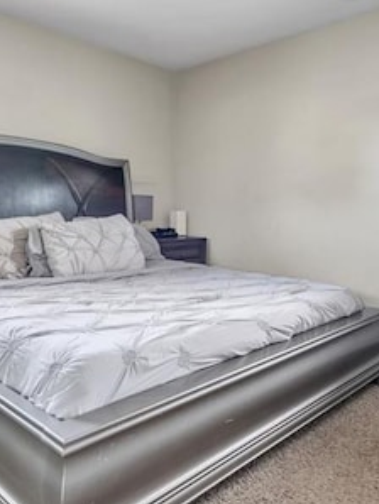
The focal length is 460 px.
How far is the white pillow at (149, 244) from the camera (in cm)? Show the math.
Edge pixels: (138, 223), (154, 260)
Real size: about 33.5 cm
Size in pixels = sqrt((154 - 138)^2 + (260 - 223)^2) = 40 px
Distance from the camera = focal length * real size / size in pixels = 460 * 33.5 / 40 = 385.2 cm
